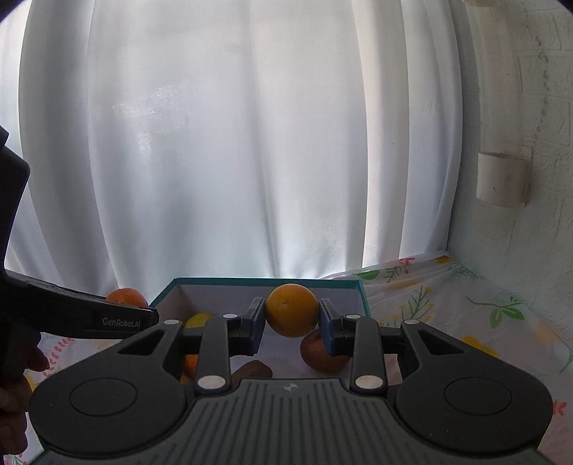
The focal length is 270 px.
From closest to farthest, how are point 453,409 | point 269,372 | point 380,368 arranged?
point 453,409
point 380,368
point 269,372

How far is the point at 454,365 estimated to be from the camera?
56 millimetres

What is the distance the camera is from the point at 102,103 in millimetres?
299

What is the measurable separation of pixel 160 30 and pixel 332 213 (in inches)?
17.21

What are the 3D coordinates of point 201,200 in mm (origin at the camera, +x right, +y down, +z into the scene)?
(-147, -67, 424)

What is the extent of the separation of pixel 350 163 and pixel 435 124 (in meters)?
0.224

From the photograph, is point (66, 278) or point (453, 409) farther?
point (66, 278)

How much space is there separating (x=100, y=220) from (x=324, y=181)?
408 mm

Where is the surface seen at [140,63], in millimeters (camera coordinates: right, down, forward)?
(-231, -274, 296)

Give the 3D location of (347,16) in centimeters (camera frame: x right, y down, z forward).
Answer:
(9.3, -36.5, 31.2)

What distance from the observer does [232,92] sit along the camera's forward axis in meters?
0.354

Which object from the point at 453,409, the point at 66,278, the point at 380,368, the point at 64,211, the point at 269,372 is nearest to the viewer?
the point at 453,409

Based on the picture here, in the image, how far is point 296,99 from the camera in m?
0.374

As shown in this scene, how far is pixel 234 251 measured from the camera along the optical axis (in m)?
0.479

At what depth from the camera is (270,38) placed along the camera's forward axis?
323 mm

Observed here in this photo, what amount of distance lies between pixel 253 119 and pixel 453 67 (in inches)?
15.95

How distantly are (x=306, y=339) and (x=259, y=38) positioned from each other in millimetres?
448

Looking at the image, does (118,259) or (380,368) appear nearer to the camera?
(380,368)

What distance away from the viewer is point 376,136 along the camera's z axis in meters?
0.414

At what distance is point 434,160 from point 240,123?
0.392 m

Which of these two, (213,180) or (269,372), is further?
(213,180)

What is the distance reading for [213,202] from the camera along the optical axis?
43.0cm

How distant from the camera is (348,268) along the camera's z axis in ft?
1.790
